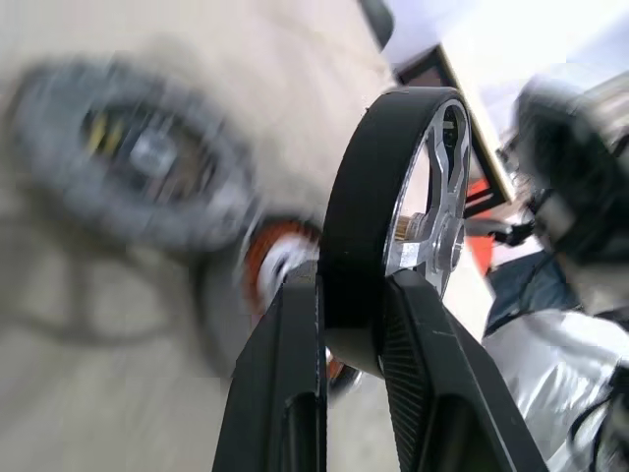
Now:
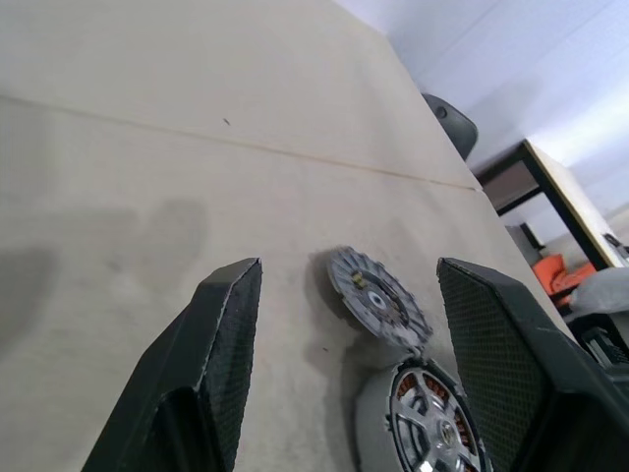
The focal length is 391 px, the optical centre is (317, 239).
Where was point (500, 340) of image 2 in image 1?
on the gripper
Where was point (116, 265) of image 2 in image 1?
out of view
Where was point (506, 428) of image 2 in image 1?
on the gripper
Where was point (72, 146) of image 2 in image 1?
out of view
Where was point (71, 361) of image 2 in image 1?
out of view
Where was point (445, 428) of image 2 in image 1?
hidden
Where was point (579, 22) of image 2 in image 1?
out of view
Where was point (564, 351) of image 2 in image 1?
on the gripper
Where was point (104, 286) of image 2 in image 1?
out of view
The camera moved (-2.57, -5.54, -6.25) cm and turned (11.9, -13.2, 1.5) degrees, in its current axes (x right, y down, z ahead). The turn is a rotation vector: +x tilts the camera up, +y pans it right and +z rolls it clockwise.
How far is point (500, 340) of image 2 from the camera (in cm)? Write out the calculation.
In image 1: it moves with the camera, so can't triangulate
Estimated depth ~ 7.3 cm
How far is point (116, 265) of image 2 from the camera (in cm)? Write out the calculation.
In image 1: out of view, so can't triangulate
Estimated depth ~ 17.2 cm
